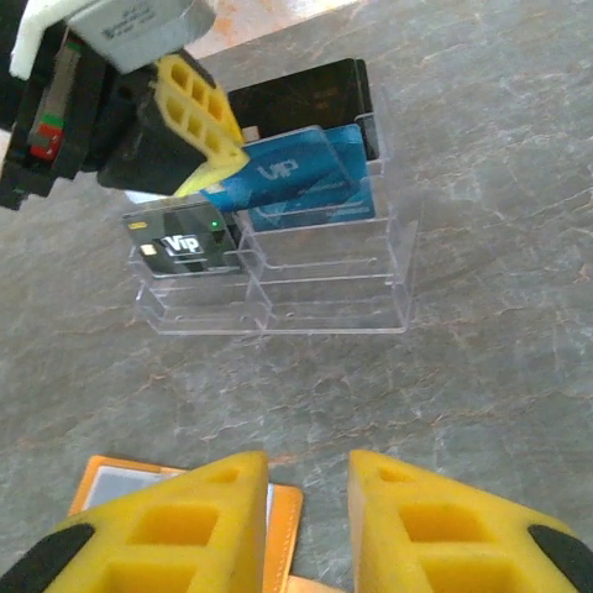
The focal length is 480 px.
**Question:** Give the along-axis distance from the fingertip plane to the light blue VIP card seen at 290,163. I need it in inches. Just the number.
**Answer:** 7.6

**Question:** how far is the light blue VIP card seen at 290,163 off the gripper centerline, left or right in inches? Just the number. Use signs: + is right.
**Answer:** -0.4

